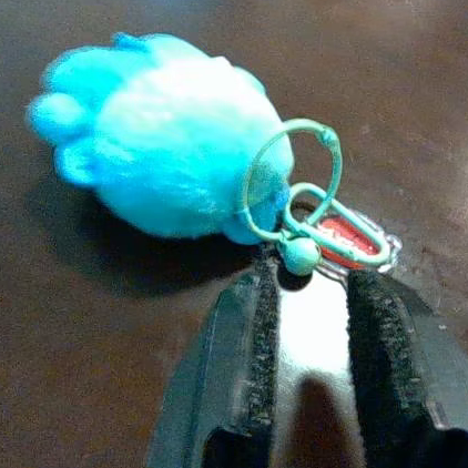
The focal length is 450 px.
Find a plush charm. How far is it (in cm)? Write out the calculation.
Pixel: (156, 125)
Endpoints: (29, 108), (255, 154)
Span in the image = √((255 - 29)² + (154 - 108)²) = 231 px
Physical span ≈ 6.1 cm
Depth = focal length × physical span / span in the image = 450 × 6.1 / 231 = 11.9 cm
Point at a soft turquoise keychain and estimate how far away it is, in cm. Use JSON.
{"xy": [299, 242], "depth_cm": 13.7}
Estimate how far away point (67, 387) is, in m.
0.11
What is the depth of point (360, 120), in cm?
18.8
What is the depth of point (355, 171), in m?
0.17
